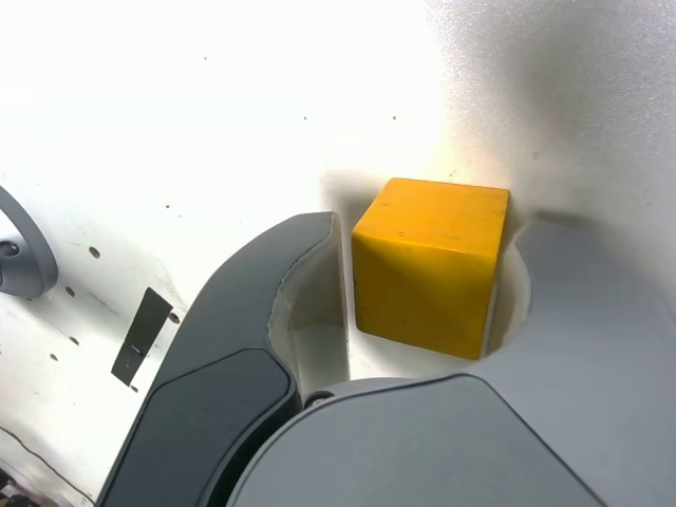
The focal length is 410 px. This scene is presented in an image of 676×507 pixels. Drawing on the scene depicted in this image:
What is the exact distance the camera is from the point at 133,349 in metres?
0.309

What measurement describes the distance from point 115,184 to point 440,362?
186 mm

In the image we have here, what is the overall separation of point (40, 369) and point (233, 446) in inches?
18.57

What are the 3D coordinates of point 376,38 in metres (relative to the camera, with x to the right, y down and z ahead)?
(0.013, -0.066, 0.126)

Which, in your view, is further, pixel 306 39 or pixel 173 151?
pixel 173 151

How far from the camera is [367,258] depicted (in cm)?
11.9

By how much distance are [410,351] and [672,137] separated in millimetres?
126

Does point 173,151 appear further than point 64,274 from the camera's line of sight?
No

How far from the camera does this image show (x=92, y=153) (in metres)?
0.208

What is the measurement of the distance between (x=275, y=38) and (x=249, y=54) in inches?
0.48

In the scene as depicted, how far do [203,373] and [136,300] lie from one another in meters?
0.222

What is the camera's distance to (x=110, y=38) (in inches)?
6.53

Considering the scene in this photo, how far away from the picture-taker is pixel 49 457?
63.7cm

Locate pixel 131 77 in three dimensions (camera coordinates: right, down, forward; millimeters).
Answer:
(-86, -74, 172)

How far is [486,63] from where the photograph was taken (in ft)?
0.386

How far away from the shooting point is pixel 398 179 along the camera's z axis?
146 millimetres

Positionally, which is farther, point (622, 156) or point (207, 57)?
point (207, 57)

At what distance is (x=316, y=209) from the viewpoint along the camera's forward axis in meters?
0.170

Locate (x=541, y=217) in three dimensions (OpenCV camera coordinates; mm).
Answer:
(68, -12, 135)

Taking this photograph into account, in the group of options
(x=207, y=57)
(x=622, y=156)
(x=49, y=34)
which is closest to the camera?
(x=622, y=156)

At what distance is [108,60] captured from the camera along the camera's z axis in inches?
6.80

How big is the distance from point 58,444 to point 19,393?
10.9 cm

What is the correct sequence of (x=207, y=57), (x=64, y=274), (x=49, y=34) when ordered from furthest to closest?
(x=64, y=274) > (x=49, y=34) > (x=207, y=57)
